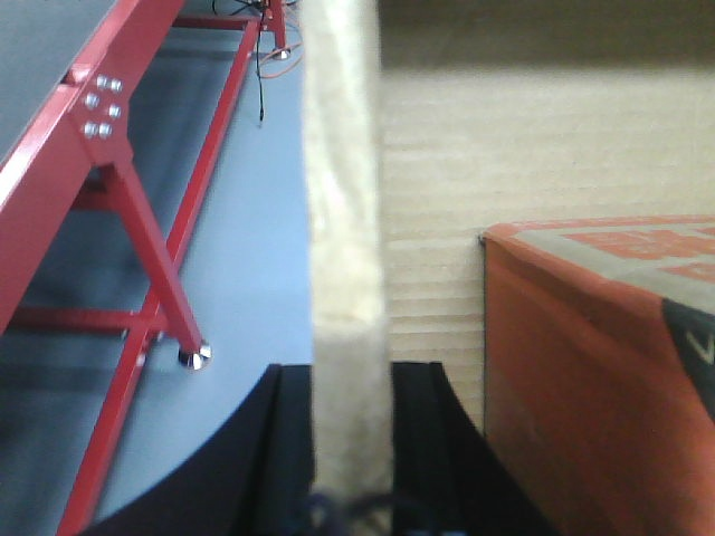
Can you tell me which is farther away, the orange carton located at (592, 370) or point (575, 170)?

Point (575, 170) lies farther out.

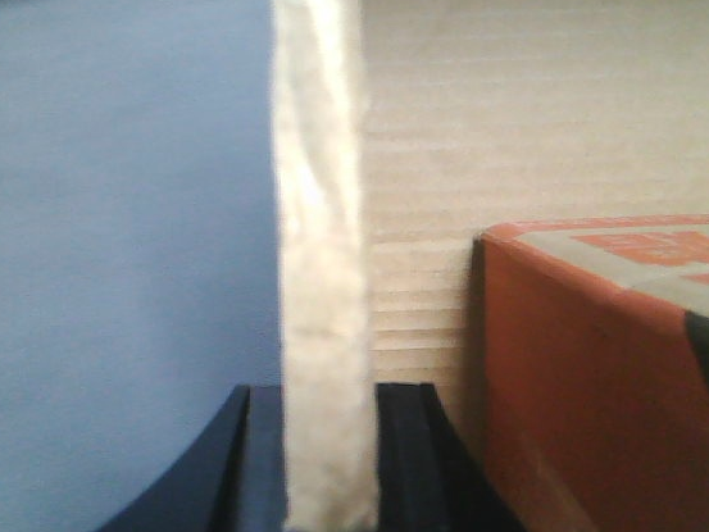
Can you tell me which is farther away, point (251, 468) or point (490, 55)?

Point (490, 55) lies farther out.

